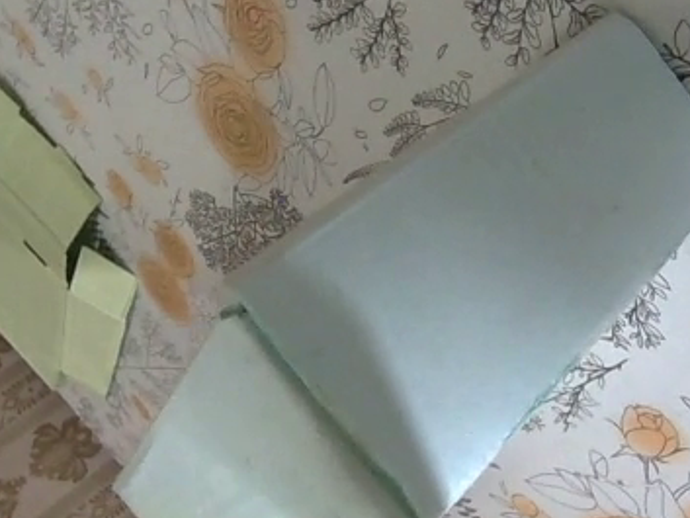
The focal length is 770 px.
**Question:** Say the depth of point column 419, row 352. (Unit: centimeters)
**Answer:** 10.8 cm

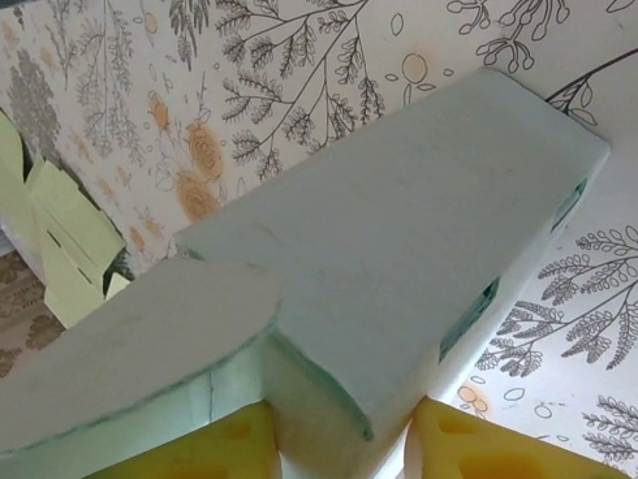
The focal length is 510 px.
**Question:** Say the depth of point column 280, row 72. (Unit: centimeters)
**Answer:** 19.6 cm

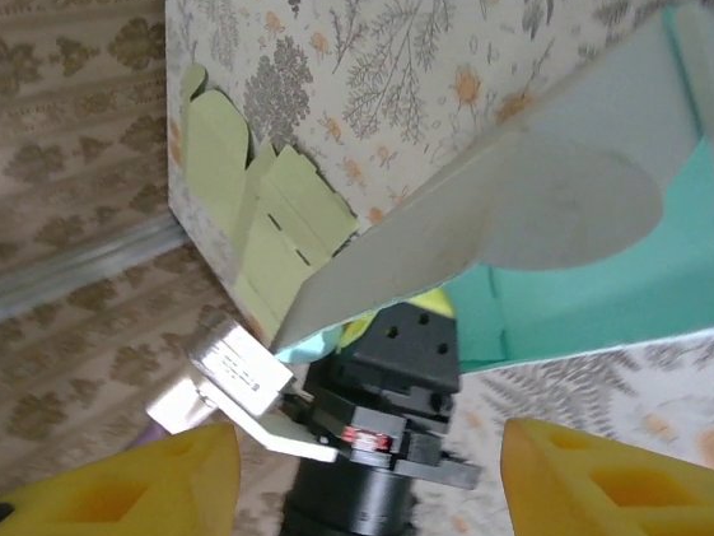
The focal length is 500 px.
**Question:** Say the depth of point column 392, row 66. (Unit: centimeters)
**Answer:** 31.0 cm

